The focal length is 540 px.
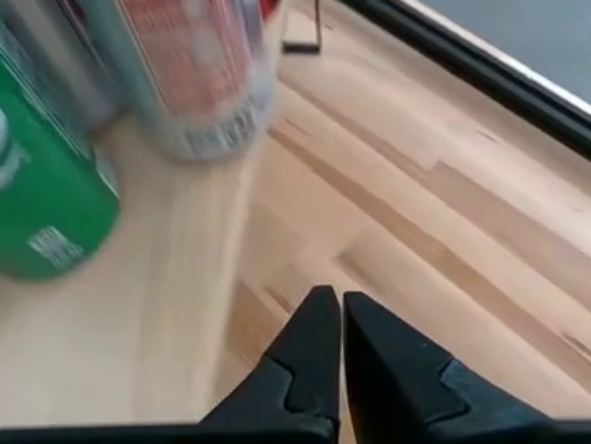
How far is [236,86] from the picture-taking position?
0.207 m

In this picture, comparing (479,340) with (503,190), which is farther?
(503,190)

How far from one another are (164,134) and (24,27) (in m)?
0.063

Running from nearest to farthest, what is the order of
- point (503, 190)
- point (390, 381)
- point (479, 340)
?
point (390, 381) < point (479, 340) < point (503, 190)

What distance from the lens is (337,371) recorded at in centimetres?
7.0

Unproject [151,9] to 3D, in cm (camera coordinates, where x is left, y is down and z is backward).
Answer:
(4.3, -6.3, -16.1)

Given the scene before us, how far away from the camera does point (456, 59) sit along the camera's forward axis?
0.429 metres

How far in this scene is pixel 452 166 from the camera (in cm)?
40.3

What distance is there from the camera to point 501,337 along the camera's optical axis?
13.73 inches

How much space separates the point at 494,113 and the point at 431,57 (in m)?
0.071

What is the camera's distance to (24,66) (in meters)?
0.163

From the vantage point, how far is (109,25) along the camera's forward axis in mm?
168

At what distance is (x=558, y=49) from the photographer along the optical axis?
4.805 feet

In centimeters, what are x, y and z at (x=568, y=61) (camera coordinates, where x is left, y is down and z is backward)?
(-73.7, -43.4, -144.6)

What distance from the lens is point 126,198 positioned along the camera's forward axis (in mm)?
242

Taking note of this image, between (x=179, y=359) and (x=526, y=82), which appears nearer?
(x=179, y=359)

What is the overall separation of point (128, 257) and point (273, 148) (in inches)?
8.36

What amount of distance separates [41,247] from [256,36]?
4.40 inches

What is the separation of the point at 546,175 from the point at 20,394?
0.358 metres

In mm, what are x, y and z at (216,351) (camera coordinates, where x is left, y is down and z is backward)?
(31, 50, -212)

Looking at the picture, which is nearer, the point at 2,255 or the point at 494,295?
the point at 2,255

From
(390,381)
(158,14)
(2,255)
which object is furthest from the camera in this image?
(2,255)

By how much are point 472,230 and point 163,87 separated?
0.260m
